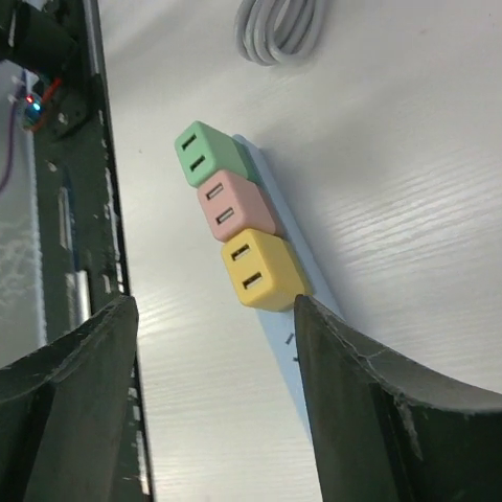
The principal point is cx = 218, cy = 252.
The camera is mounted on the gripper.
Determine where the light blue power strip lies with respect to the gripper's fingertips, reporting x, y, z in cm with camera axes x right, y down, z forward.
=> (3.8, 2.6, 13.1)
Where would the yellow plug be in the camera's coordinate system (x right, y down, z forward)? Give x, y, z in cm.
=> (2.3, 0.6, 24.0)
